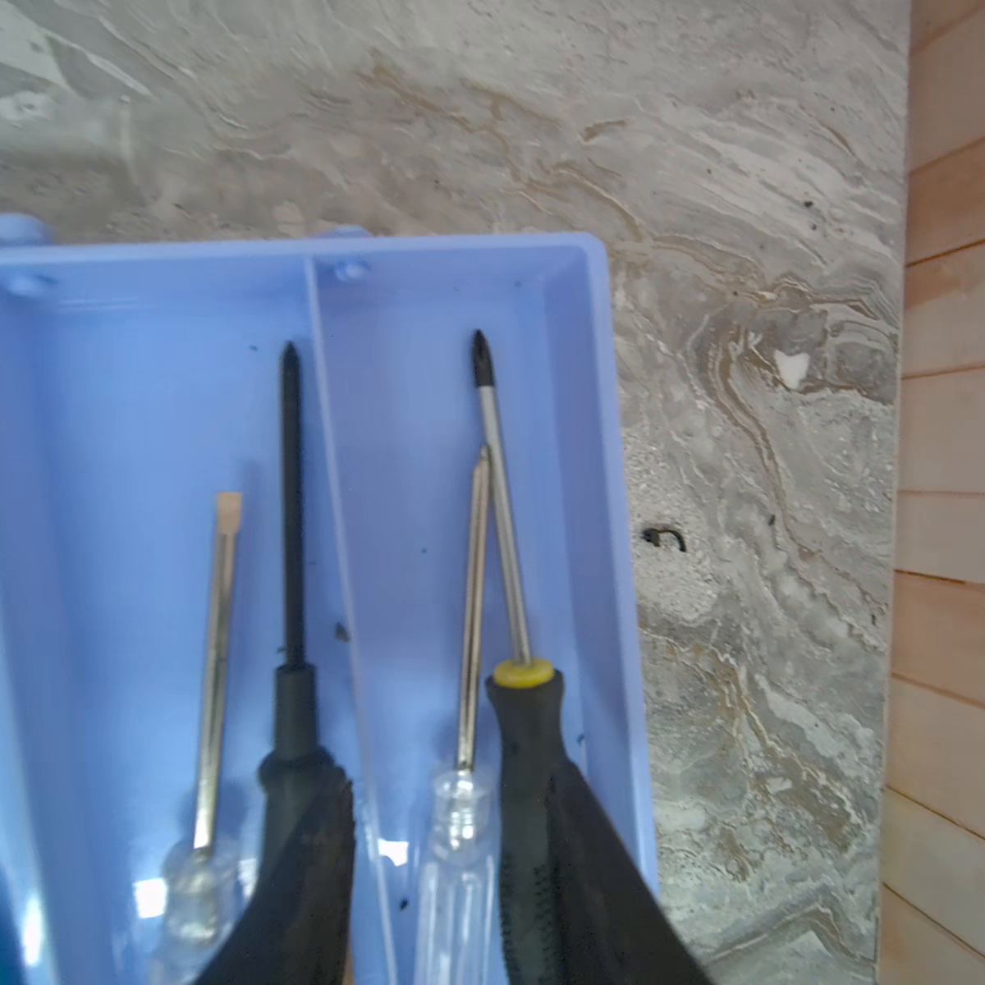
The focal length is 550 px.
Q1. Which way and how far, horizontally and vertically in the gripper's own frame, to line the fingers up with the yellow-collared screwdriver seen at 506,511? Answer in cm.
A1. Right: 1.7 centimetres; up: 2.3 centimetres.

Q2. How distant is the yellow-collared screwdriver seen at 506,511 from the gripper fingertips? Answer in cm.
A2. ~5.9 centimetres.

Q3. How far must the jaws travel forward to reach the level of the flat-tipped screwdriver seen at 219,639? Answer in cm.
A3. ~2.6 centimetres.

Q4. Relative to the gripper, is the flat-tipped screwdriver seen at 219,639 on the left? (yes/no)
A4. Yes.

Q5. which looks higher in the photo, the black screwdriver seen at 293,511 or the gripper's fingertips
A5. The black screwdriver seen at 293,511.

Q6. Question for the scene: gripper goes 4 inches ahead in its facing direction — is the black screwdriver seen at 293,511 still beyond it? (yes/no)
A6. No.

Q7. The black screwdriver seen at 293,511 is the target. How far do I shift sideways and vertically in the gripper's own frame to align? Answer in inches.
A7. Left: 1.2 inches; up: 1.1 inches.

